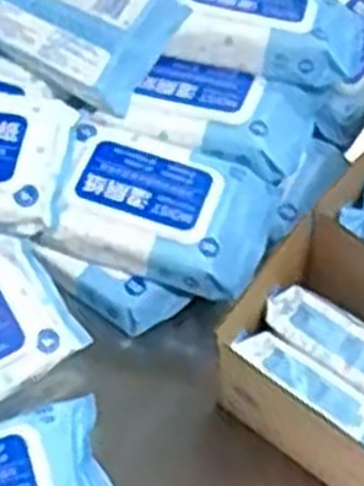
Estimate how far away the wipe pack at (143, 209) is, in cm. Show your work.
Opposite edges: (62, 184), (266, 249)
Actual size ≈ 16.3 cm
Apparent size = √((266 - 62)² + (249 - 184)²) = 214 px
Focal length ≈ 1000 px
Distance = focal length × actual size / apparent size = 1000 × 16.3 / 214 = 76.2 cm
